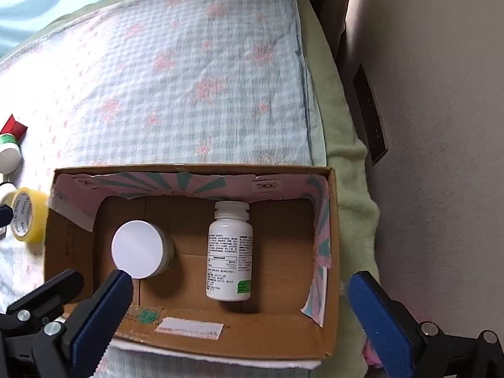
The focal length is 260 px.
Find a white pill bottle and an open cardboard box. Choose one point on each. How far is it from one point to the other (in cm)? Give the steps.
White pill bottle: at (230, 254), depth ≈ 26.1 cm
Open cardboard box: at (239, 346), depth ≈ 20.5 cm
Offset in the image plane ≈ 7.6 cm
Depth offset = 26.1 - 20.5 = 5.6 cm
Straight-line distance = sqrt(offset in the image plane^2 + depth offset^2) = sqrt(7.6^2 + 5.6^2) = 9.4 cm
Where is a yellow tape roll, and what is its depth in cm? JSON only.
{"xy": [26, 220], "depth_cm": 36.2}
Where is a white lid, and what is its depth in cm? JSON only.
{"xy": [138, 249], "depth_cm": 27.9}
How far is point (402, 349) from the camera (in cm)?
6.2
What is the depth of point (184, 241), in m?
0.316
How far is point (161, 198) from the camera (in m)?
0.329
